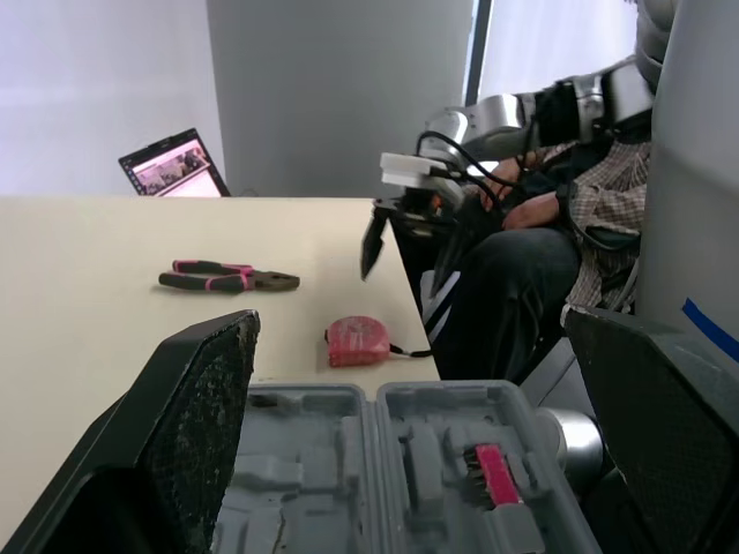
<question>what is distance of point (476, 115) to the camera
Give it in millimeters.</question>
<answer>454 mm</answer>
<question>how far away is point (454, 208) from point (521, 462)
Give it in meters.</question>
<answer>0.215 m</answer>
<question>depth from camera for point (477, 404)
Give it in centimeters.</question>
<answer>35.8 cm</answer>
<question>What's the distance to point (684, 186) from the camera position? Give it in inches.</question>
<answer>8.9 in</answer>
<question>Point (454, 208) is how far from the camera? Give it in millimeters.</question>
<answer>413 mm</answer>
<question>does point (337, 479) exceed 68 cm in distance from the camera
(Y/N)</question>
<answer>N</answer>
